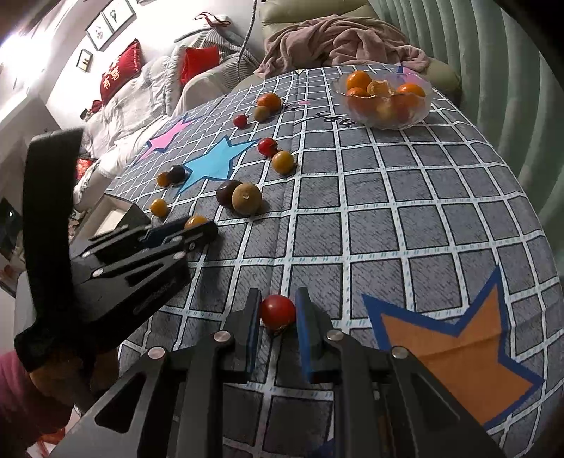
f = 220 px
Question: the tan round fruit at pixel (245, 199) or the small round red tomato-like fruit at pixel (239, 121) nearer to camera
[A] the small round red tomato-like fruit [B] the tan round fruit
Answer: [B]

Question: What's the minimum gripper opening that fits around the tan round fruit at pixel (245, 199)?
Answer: 2.5 centimetres

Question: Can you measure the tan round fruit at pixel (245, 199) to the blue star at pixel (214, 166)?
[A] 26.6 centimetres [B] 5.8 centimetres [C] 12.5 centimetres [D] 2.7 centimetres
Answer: [C]

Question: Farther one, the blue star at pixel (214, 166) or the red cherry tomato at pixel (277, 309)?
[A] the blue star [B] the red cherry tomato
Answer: [A]

